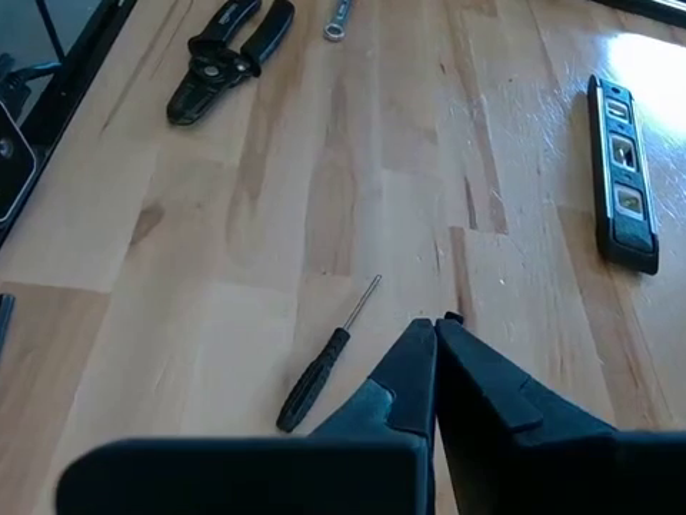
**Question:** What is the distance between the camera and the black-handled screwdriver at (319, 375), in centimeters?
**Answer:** 22 cm.

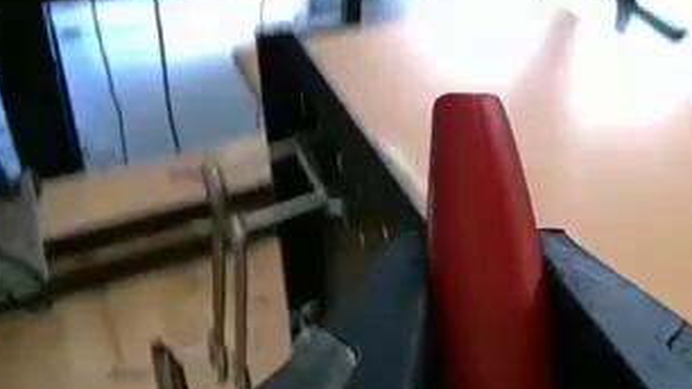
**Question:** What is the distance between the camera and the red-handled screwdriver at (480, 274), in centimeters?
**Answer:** 8 cm.

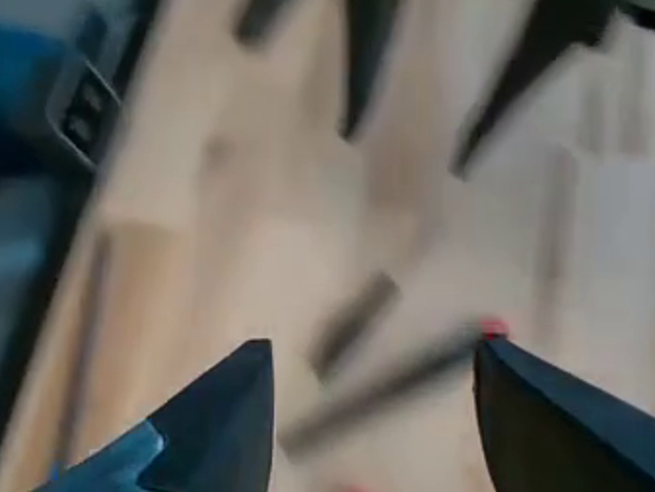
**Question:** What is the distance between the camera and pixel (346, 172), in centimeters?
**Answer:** 32 cm.

